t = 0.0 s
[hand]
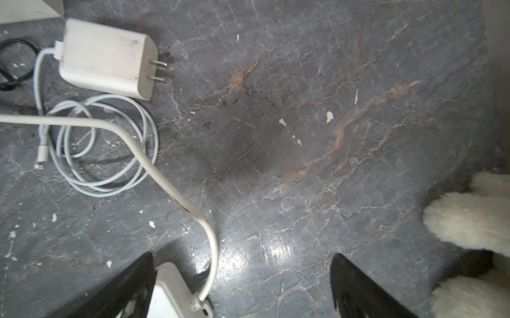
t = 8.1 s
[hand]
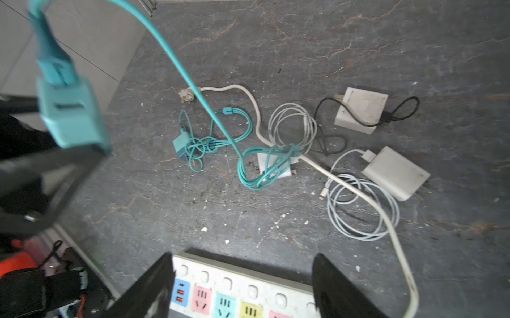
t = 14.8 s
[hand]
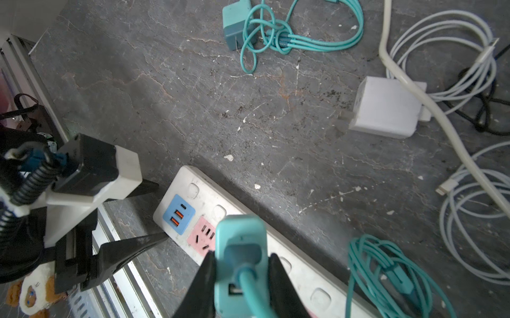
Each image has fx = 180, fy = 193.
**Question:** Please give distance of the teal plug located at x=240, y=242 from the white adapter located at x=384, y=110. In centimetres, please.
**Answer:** 18.4 cm.

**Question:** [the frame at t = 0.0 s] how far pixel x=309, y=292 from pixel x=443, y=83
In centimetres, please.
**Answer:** 24.2 cm.

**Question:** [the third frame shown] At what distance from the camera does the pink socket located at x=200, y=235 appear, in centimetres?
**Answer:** 20.6 cm.

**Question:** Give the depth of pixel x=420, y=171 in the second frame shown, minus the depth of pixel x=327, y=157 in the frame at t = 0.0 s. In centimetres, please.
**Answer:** 5.7 cm.

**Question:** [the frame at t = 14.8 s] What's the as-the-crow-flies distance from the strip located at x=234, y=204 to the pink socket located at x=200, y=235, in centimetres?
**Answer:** 5.3 cm.

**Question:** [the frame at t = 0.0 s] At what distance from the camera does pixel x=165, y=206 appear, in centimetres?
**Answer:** 16.6 cm.

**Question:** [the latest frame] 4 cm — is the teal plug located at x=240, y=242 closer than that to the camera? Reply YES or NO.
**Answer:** NO.

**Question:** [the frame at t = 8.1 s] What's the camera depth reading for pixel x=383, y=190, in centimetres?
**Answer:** 25.8 cm.

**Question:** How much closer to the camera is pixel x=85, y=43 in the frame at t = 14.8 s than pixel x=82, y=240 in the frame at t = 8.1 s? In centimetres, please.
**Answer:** 11.6 cm.

